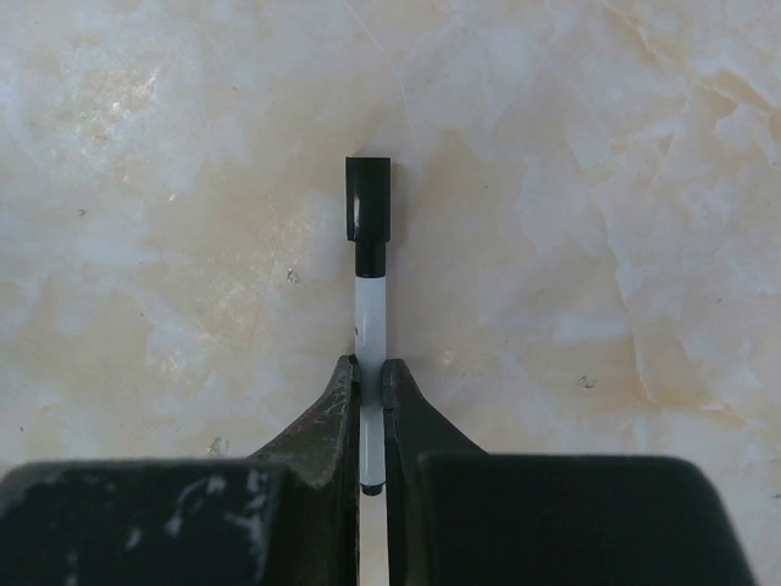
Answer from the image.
[request] Width across the black cap at <367, 171>, please. Tell me briefly.
[reply] Around 1.2 centimetres, I'd say.
[request] Give me the longest visible dimension of the black cap at <367, 171>. Tell me briefly.
[reply] My estimate is 3.3 centimetres.
